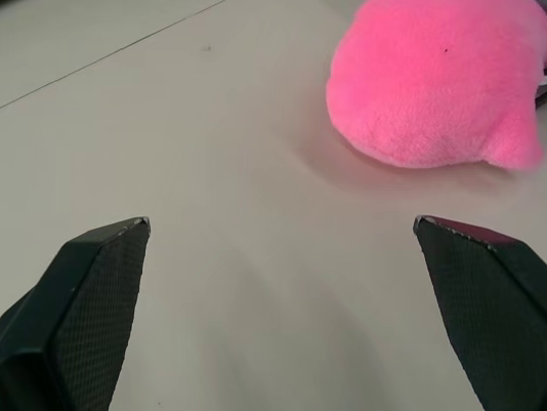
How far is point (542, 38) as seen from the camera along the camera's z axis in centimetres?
16.6

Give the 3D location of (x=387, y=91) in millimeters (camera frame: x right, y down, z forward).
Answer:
(47, -47, 164)

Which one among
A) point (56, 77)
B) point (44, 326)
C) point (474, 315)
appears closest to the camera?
point (44, 326)

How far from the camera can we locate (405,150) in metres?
0.167

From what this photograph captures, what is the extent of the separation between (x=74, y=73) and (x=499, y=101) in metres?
0.278

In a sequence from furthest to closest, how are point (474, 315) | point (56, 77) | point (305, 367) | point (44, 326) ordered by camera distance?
1. point (56, 77)
2. point (305, 367)
3. point (474, 315)
4. point (44, 326)

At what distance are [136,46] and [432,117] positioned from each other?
232 millimetres

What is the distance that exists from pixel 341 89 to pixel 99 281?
143 millimetres

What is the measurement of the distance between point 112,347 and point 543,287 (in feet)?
0.252

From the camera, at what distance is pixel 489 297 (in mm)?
74

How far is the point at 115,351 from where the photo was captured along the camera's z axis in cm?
7.8

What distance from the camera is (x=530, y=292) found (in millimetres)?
65

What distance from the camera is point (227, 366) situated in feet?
0.477

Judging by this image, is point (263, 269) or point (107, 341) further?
point (263, 269)

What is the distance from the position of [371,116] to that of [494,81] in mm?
47

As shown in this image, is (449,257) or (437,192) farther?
(437,192)

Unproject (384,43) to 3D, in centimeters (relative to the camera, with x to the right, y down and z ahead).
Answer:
(4.8, -7.0, 17.2)

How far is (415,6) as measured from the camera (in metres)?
0.172

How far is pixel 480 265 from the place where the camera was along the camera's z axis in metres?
0.076

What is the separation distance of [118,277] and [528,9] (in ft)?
0.624

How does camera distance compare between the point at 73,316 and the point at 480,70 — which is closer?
the point at 73,316

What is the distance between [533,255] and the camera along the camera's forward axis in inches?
2.89

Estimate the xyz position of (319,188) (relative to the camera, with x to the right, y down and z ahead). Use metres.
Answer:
(0.021, -0.008, 0.190)
